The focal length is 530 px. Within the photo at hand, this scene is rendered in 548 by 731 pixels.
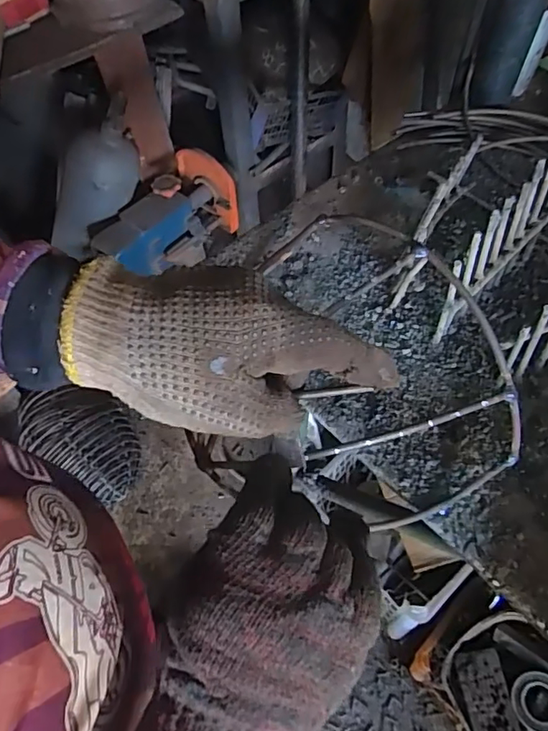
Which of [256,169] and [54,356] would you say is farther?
[256,169]

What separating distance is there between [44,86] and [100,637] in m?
1.481

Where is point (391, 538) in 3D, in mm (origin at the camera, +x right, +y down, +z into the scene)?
(230, 336, 1053)

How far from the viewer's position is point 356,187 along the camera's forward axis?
0.544 m

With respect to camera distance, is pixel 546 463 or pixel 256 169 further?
pixel 256 169

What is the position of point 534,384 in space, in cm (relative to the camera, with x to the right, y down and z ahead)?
(20.8, 1.5, 42.2)

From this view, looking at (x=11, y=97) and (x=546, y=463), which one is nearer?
(x=546, y=463)

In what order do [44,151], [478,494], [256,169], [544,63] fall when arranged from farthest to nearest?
[44,151] → [256,169] → [544,63] → [478,494]

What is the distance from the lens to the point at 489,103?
0.591 metres

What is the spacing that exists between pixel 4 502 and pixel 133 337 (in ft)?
0.335

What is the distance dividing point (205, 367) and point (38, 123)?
1511mm

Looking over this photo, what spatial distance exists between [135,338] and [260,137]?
1.231 metres

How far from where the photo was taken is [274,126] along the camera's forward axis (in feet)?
4.344

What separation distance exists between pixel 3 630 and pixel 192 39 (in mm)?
1444

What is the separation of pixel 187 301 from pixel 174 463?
114.2 centimetres

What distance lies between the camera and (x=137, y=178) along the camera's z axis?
1.243m

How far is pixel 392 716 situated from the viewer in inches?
41.63

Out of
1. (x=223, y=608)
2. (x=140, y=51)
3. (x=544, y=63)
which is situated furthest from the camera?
(x=140, y=51)

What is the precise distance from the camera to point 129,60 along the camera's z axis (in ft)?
3.679

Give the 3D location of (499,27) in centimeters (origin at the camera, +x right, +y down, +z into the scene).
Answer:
(23.8, -35.6, 53.9)

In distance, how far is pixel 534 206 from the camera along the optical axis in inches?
16.80

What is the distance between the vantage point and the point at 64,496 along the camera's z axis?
30.7cm

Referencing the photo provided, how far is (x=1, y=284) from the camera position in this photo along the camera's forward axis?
25.4cm
